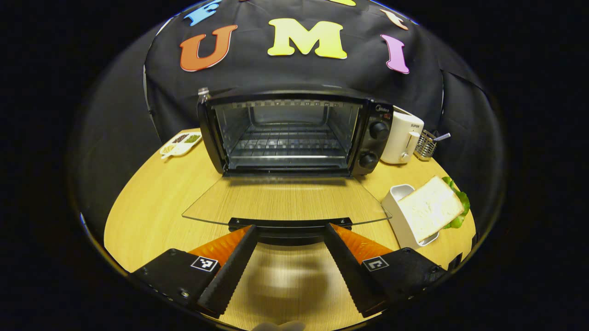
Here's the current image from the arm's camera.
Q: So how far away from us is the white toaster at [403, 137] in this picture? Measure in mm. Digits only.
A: 267
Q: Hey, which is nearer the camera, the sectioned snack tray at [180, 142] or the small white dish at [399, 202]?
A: small white dish
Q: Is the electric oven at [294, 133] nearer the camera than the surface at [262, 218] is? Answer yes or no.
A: no
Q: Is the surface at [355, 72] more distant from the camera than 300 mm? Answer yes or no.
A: yes
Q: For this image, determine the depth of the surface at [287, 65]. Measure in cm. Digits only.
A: 43.7
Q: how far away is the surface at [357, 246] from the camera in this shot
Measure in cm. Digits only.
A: 9.6
